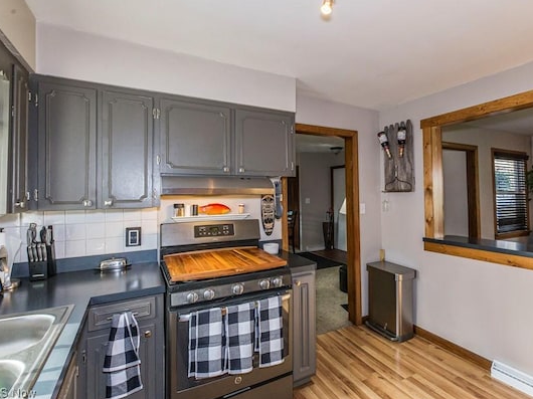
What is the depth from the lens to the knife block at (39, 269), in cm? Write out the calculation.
Edge pixels: (28, 270), (48, 270)
Physical span across the line of sight ≈ 11.9 cm
Span in pixels = 48 - 28 = 20 px
Focal length ≈ 290 px
Distance from the camera = focal length * physical span / span in pixels = 290 * 11.9 / 20 = 172.6 cm
